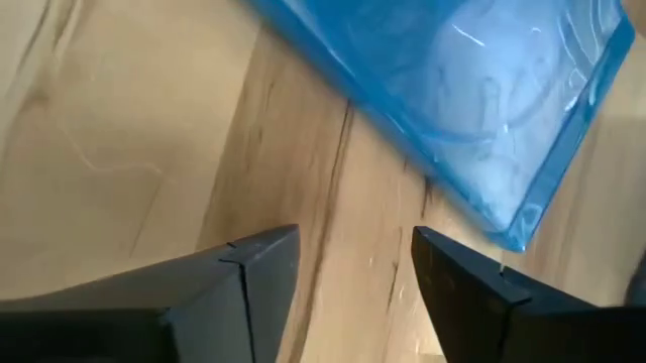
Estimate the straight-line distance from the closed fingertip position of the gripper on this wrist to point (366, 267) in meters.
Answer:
0.020

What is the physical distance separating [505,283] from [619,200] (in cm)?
18.5

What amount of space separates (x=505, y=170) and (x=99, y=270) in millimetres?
155

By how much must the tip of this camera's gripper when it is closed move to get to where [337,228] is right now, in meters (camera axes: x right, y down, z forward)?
(-0.007, -0.002, 0.008)

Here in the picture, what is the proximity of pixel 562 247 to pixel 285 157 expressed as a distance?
158 millimetres

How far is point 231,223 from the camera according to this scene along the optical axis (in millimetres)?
102

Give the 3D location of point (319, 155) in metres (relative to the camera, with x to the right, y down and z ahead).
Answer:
(-0.003, -0.009, 0.113)

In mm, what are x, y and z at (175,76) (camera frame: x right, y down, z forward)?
(-45, -31, 94)

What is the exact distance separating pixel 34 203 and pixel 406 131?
4.49 inches

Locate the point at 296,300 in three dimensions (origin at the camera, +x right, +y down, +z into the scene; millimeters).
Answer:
(-11, 41, 112)

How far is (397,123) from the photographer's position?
0.394 feet

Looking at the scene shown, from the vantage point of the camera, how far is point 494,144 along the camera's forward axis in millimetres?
140

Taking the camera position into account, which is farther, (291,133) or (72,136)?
(291,133)

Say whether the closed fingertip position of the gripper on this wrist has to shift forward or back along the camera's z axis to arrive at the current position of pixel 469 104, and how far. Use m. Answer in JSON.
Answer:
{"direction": "forward", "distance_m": 0.024}

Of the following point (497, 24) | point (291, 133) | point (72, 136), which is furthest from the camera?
point (497, 24)

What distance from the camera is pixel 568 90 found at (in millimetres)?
159

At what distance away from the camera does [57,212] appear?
8.4 centimetres

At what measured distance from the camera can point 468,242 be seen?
14.3cm

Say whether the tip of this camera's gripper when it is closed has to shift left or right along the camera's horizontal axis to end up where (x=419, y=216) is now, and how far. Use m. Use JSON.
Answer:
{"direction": "right", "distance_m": 0.026}

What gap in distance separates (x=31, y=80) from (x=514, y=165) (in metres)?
0.172

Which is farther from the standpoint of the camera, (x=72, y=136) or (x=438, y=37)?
(x=438, y=37)

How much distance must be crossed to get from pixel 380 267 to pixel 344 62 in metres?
0.077

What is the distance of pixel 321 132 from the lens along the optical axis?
4.46 inches

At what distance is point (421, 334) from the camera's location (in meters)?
0.135

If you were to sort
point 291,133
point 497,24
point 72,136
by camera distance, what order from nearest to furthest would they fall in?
point 72,136, point 291,133, point 497,24

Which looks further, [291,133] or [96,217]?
[291,133]

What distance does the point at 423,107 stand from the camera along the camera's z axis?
12.4 cm
